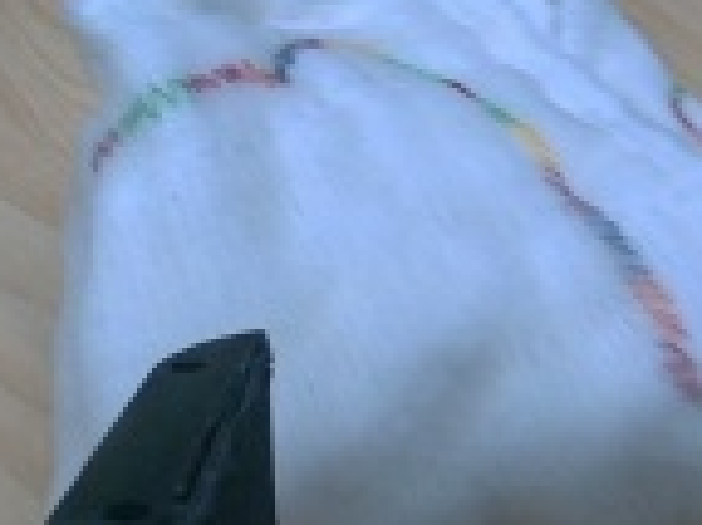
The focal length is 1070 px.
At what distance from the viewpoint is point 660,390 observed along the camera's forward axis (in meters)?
0.141

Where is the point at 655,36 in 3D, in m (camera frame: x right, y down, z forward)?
(0.072, -0.053, 0.248)

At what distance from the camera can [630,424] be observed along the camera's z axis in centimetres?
14.0

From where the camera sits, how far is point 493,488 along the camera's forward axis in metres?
0.141

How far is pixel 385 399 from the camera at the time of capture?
0.432ft

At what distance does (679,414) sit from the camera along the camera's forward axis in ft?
0.467

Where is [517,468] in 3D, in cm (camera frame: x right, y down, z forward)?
(2.2, 2.8, 14.0)

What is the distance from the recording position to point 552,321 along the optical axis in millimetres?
142

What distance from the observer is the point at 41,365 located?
0.189 meters

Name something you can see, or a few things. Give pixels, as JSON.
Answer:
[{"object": "cloth", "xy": [454, 311]}]

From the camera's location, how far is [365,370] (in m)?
0.132
